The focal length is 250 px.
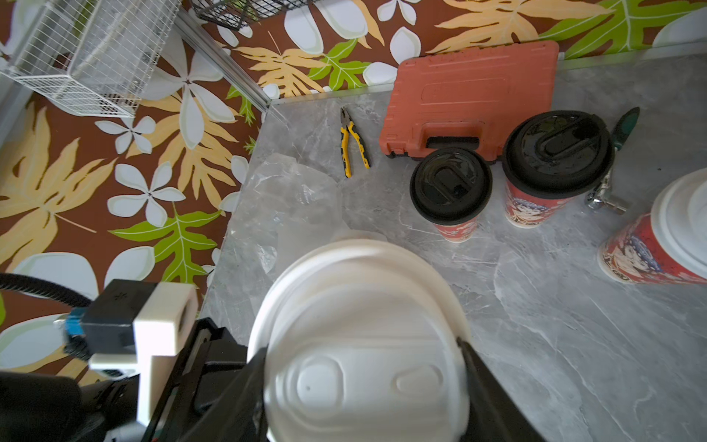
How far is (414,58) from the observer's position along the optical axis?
49.7 centimetres

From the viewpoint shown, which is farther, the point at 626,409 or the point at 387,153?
the point at 387,153

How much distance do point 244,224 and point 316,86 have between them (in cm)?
39.7

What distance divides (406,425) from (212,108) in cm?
78.5

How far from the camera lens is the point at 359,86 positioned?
64.0 centimetres

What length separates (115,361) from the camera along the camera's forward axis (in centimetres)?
14.1

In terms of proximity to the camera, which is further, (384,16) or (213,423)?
(384,16)

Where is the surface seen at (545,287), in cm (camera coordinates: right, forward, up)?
(28.0, 35.8, -9.0)

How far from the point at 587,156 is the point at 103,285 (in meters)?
0.798

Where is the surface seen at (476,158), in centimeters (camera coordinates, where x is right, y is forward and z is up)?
(13.5, 26.9, 6.3)

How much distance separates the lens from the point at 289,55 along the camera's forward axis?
60.4 centimetres

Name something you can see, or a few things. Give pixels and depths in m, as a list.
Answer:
- case [470, 87]: 0.429 m

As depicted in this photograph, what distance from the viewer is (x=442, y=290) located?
93mm

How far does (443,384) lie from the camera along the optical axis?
8.0cm

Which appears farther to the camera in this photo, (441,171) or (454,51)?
(454,51)

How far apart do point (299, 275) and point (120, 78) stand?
0.488 metres

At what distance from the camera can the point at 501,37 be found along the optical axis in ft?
1.448

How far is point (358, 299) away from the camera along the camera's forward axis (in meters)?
0.085
